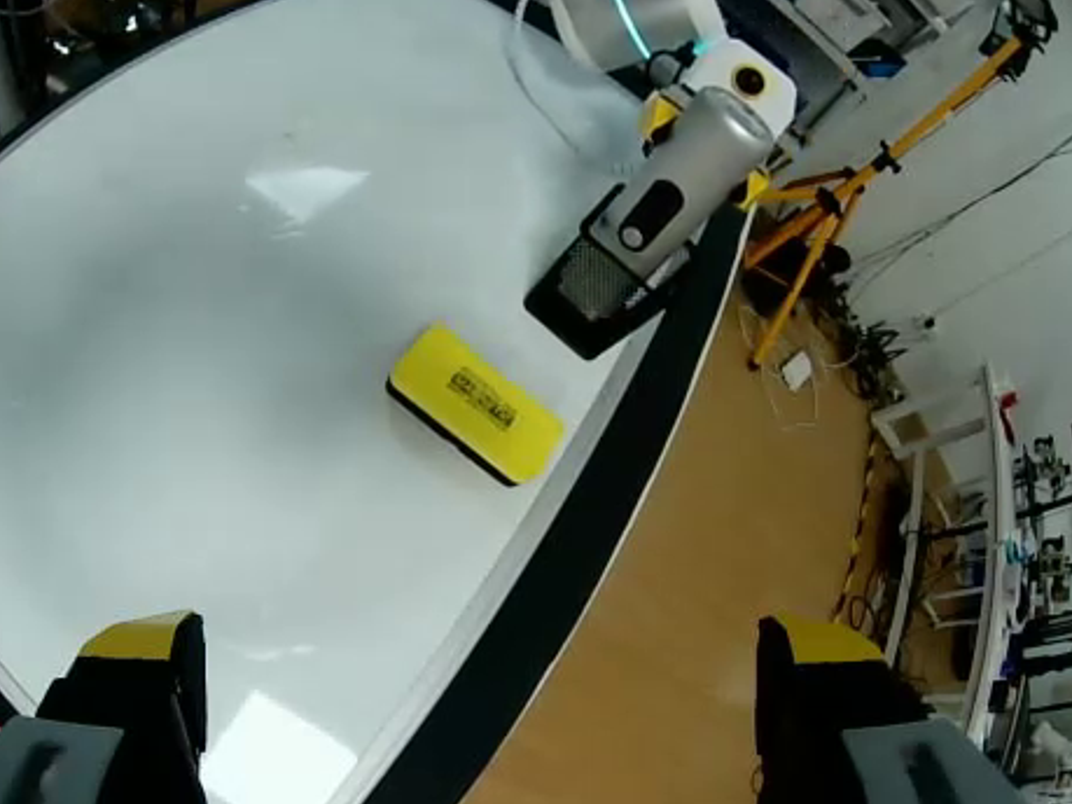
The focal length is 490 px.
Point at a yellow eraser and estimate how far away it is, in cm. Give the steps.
Location: (440, 377)
Opposite edges: (406, 351), (547, 463)
Apparent size = sqrt((547 - 406)^2 + (463 - 351)^2) = 180 px
Actual size: about 11.1 cm
Distance from the camera = focal length * actual size / apparent size = 490 * 11.1 / 180 = 30.2 cm
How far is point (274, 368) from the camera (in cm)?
29.1
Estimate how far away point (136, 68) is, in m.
0.318
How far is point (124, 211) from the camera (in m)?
0.281
